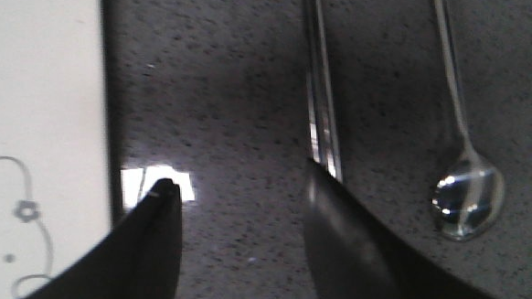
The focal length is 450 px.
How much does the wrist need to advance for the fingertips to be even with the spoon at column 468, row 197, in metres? 0.094 m
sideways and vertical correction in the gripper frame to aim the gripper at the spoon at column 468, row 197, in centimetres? right: 11.1 cm / down: 6.0 cm
